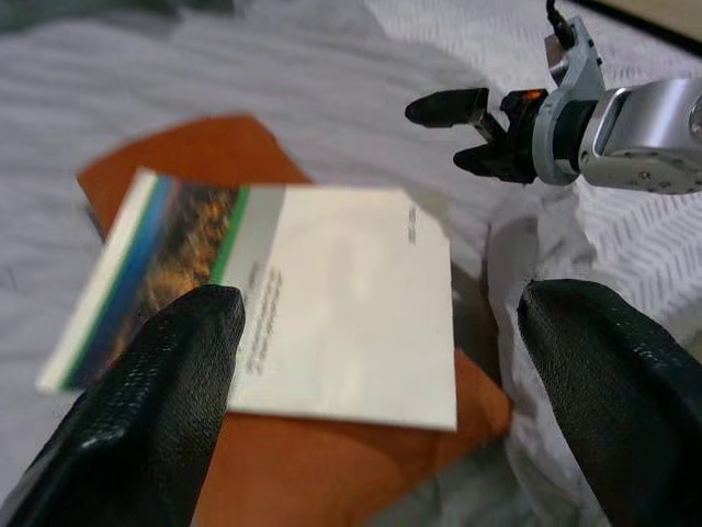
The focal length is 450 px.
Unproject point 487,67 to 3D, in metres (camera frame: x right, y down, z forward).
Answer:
(0.240, -0.360, 0.793)

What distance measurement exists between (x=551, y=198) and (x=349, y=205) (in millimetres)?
219

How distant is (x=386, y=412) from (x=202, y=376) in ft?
0.717

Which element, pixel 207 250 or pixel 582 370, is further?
pixel 207 250

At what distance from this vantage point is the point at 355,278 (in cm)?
34.2

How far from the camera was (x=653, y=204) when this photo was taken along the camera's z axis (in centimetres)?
56.0

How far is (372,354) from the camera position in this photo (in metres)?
0.303

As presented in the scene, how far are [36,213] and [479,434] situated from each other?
1.779 ft

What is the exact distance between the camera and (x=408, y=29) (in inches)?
35.14

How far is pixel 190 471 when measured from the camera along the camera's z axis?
0.235ft

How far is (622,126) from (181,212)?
1.105 ft

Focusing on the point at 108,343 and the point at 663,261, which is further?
the point at 663,261

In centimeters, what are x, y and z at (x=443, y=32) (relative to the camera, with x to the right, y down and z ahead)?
(17.9, -47.0, 88.0)

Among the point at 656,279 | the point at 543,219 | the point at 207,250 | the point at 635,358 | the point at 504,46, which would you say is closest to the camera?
the point at 635,358

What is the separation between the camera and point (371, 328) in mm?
315

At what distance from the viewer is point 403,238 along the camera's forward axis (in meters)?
0.364

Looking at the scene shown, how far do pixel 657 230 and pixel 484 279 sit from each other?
252mm

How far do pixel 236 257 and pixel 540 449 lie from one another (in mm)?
264

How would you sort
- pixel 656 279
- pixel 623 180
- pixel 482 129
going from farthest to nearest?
pixel 656 279 → pixel 482 129 → pixel 623 180

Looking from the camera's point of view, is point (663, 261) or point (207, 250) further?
point (663, 261)

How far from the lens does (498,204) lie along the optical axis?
1.733 feet

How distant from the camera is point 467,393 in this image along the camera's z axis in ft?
1.022

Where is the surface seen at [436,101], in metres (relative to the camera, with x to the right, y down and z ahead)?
(0.061, -0.125, 0.333)
